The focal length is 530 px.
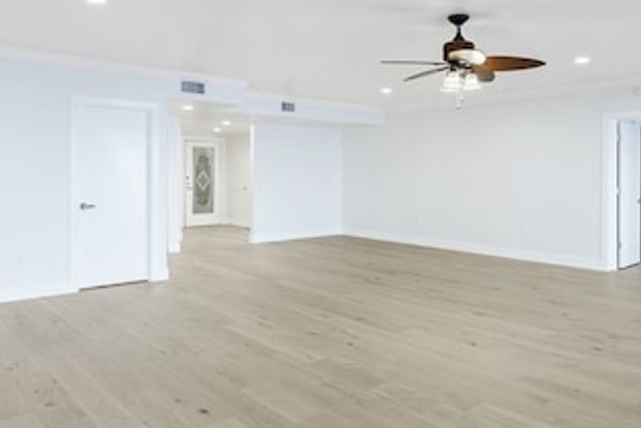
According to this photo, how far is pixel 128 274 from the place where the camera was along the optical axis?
6.30 m

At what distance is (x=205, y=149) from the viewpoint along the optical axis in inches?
470

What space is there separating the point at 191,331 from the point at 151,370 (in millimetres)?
822

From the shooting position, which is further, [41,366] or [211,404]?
[41,366]

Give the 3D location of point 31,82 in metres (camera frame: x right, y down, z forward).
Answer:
(-2.84, -1.33, 5.44)

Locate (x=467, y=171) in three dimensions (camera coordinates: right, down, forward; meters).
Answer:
(2.41, -0.71, 8.44)

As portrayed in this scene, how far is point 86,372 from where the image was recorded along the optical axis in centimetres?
362

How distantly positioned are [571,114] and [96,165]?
6.01 meters

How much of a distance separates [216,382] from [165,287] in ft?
9.66

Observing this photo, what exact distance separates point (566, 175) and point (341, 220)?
4898 mm

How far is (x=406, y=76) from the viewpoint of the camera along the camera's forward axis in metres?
6.23

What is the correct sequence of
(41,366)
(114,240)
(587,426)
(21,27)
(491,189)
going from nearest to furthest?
(587,426)
(41,366)
(21,27)
(114,240)
(491,189)

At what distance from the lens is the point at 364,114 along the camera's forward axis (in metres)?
9.57

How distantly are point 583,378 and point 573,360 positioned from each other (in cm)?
33

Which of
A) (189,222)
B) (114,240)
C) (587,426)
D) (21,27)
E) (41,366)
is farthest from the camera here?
(189,222)

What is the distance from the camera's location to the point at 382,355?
3806mm

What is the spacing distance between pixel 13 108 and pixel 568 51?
213 inches

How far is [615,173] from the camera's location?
6708 millimetres

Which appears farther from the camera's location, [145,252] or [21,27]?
[145,252]

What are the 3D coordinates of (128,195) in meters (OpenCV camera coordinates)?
(-2.13, -0.24, 6.22)

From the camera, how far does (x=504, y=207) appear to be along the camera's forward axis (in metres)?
7.97

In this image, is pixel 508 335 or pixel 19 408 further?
pixel 508 335

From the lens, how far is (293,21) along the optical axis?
414 centimetres
